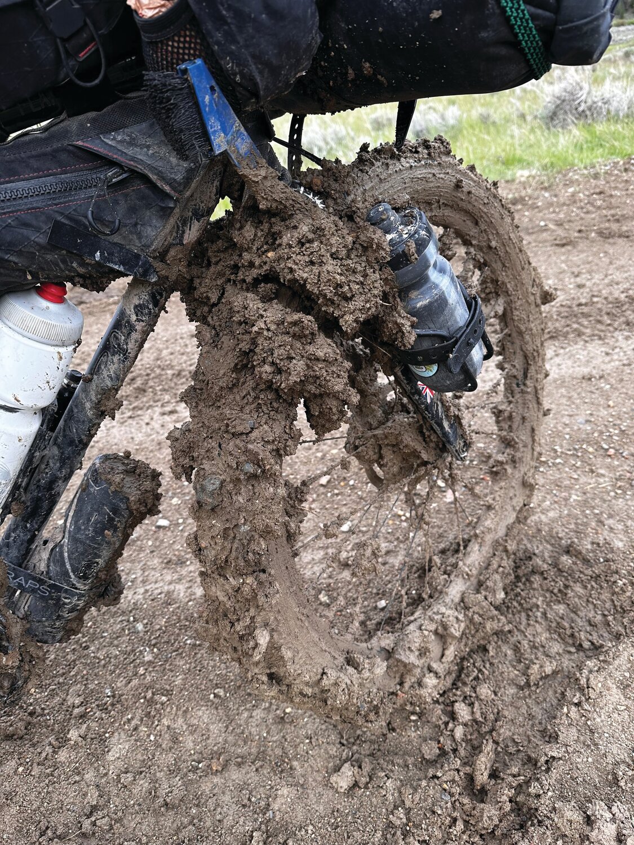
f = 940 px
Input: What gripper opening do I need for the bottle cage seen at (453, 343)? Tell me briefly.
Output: About 0.085 metres, judging by the image.
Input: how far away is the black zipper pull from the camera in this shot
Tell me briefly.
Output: The camera is 0.955 metres from the black zipper pull.
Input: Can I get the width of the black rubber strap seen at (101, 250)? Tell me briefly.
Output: roughly 0.022 metres
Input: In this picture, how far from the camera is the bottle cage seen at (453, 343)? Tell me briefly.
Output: 1.123 metres, roughly.
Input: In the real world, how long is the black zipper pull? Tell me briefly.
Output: Estimated 0.069 metres.
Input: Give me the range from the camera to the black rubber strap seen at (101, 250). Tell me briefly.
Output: Roughly 0.979 metres.
